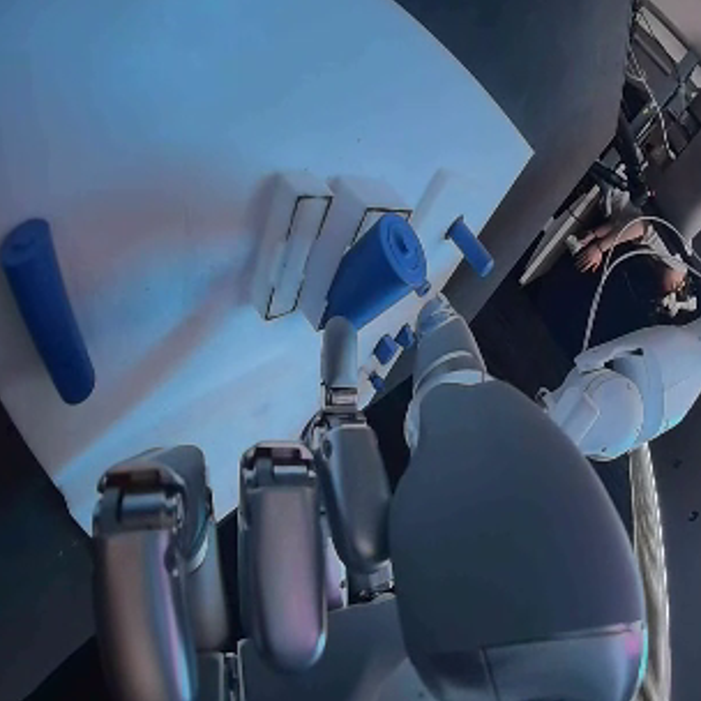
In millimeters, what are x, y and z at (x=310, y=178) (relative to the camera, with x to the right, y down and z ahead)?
(-17, -55, 120)

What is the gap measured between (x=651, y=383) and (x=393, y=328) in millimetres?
306

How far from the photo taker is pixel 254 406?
221mm

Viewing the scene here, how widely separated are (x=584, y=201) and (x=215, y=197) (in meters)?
1.733

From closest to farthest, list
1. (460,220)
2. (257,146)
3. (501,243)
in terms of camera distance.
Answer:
(257,146) < (460,220) < (501,243)

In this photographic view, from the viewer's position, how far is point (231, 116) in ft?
0.282

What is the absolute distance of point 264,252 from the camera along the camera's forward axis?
0.131m

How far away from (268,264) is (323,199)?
0.032 meters

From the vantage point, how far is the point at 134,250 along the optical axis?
8.9cm

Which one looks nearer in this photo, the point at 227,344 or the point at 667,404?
the point at 227,344

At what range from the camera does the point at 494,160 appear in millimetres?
221

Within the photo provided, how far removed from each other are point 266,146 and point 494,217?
0.303 meters

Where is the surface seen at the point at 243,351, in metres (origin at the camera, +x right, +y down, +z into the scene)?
(-0.060, -0.001, 0.170)

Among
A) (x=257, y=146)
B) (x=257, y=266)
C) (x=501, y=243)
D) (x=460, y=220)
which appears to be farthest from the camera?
(x=501, y=243)

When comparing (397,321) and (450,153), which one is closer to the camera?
(450,153)

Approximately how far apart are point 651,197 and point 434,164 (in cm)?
83.6

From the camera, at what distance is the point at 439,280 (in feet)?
1.053

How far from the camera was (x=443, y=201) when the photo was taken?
0.211 meters

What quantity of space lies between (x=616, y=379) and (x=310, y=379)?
1.008 ft

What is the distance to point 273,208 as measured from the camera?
0.394 feet

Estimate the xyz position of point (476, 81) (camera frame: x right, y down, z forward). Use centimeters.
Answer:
(6.3, -12.2, 14.2)

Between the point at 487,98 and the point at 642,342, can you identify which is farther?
the point at 642,342

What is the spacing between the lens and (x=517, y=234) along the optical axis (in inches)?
17.98
